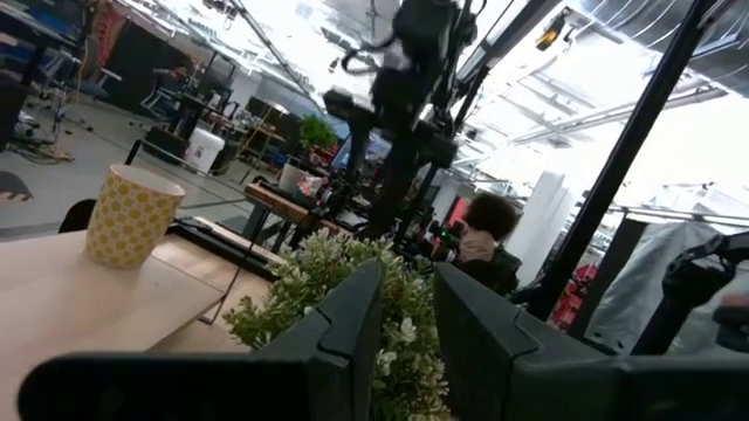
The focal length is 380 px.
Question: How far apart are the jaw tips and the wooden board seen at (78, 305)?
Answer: 38.3 centimeters

